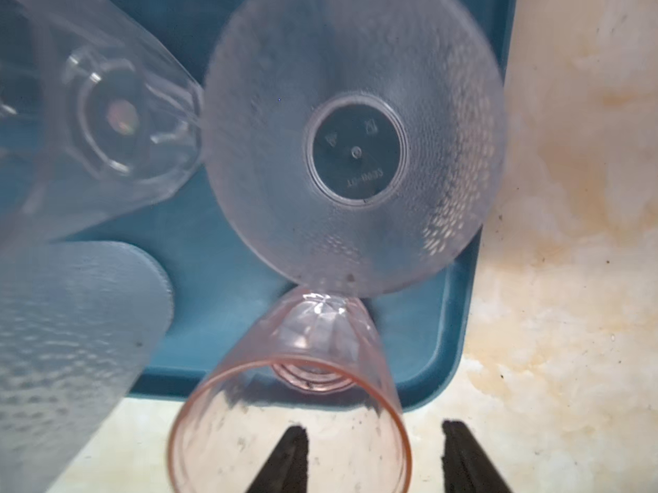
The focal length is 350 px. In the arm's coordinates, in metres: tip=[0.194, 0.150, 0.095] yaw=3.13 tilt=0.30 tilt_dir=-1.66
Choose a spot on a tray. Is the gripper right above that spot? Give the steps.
Tray: pixel (214, 315)
Going straight down, the gripper lands at: (369, 336)
Error right in the picture ~ -0.080 m
Error up in the picture ~ 0.007 m
Picture right, in the arm's axes = (cos(yaw), sin(yaw)) = (cos(3.13), sin(3.13)) = (-1.000, 0.012)
Picture up, in the arm's axes = (-sin(yaw), cos(yaw)) = (-0.012, -1.000)
Move = error right * picture right + error up * picture up = -0.080 * (-1.000, 0.012) + 0.007 * (-0.012, -1.000) = (0.080, -0.008) m
Target = tip + move = (0.194, 0.150) + (0.080, -0.008) = (0.274, 0.142) m
Distance to move = sqrt(0.080**2 + (-0.008)**2) = 0.080 m
Lined up (within 0.02 m)? 0.080 >= 0.02, so no
